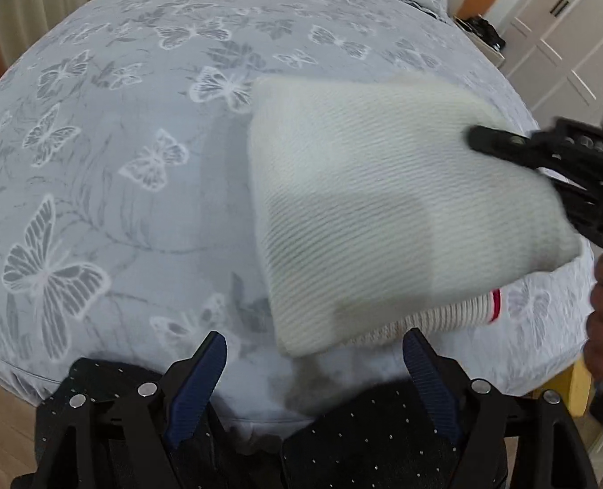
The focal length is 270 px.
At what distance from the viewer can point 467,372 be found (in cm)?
23.8

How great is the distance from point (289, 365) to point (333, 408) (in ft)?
0.185

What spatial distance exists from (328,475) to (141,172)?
31.0 centimetres

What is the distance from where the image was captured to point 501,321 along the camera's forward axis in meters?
0.273

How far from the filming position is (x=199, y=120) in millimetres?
273

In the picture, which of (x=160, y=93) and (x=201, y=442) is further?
(x=160, y=93)

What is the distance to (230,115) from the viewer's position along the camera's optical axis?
288 millimetres

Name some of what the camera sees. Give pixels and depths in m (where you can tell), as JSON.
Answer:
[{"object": "cream knitted sweater", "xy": [384, 218]}, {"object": "grey butterfly bedspread", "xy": [105, 160], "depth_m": 0.224}]

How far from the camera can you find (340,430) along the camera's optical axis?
6.94 inches

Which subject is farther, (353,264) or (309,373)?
(309,373)

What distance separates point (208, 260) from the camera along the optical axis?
22.1 centimetres

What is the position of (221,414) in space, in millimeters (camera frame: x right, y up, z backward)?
(-65, -133, -180)

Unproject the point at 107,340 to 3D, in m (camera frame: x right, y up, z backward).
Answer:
(-0.160, -0.076, -0.172)

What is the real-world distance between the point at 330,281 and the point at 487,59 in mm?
1462

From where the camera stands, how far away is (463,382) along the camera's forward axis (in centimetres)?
6.8

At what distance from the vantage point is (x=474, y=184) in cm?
12.1

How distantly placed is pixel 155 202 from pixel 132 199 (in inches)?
1.00
